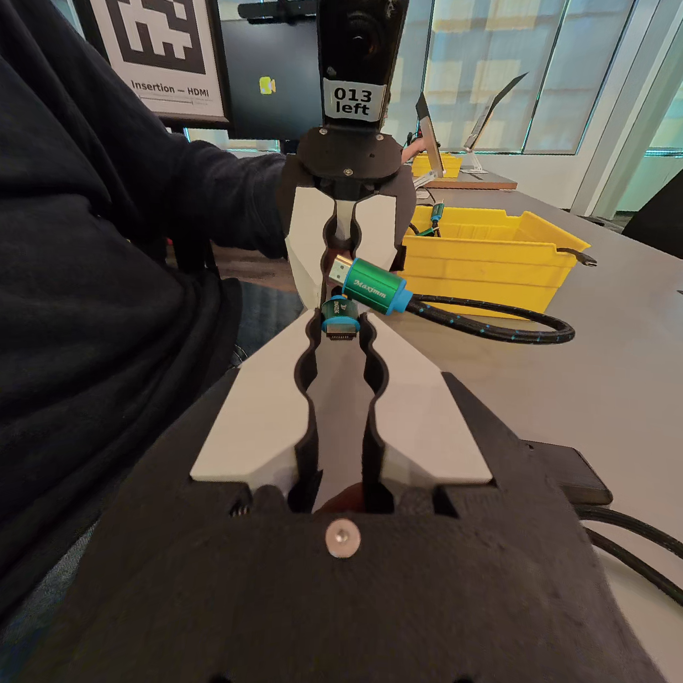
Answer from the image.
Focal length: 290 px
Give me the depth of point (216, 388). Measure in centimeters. Around 8.6 cm
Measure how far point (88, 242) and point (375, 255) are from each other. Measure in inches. Around 8.5 in
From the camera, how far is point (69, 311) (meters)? Around 0.187 m
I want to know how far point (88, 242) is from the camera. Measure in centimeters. Around 21.5 cm
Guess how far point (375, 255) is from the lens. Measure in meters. Around 0.173 m
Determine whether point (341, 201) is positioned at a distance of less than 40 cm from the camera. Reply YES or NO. YES
